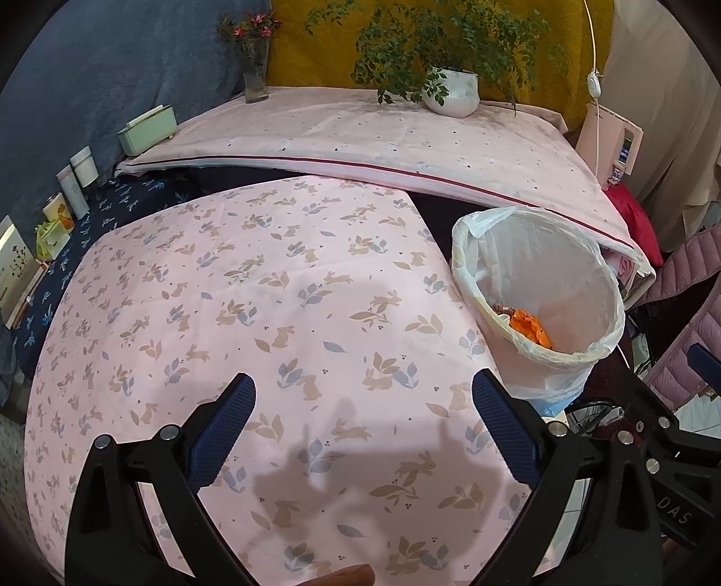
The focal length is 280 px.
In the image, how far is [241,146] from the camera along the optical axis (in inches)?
18.29

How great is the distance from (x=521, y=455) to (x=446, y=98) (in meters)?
0.764

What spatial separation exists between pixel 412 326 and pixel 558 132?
2.910 ft

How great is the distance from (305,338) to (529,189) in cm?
39.8

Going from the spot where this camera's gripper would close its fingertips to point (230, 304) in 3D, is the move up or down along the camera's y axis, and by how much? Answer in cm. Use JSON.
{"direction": "up", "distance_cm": 2.3}

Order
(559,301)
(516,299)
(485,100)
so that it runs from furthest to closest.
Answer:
(485,100) > (516,299) > (559,301)

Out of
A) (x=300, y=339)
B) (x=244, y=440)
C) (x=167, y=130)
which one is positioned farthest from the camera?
(x=167, y=130)

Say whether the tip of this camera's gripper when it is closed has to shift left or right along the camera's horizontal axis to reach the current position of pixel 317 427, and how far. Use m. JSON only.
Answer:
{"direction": "left", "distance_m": 0.034}

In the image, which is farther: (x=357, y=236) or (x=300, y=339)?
(x=357, y=236)

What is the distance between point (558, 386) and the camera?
232mm

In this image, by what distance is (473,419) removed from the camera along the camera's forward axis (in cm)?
19.3

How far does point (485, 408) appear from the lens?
0.097m

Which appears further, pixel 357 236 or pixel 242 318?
pixel 357 236

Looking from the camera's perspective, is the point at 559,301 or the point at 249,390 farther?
the point at 559,301

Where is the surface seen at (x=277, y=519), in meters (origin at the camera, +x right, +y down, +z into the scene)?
(-0.062, 0.167, 0.147)

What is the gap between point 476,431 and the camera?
186 mm

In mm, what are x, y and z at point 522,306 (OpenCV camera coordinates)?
(296, 25, 449)

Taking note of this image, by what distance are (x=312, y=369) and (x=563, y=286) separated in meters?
0.402

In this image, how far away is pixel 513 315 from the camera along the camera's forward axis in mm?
351

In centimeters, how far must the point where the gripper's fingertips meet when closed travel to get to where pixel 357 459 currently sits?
10.1

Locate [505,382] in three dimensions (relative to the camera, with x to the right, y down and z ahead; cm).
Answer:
(15.1, 9.4, 25.2)

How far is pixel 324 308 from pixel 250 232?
170mm

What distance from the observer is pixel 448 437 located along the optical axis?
0.186 meters

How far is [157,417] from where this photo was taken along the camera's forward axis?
19.1 cm

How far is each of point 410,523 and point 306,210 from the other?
37.9cm

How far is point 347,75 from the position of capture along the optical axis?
33.24 inches

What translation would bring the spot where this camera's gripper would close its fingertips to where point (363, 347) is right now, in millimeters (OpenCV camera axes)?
(2, 13, 110)
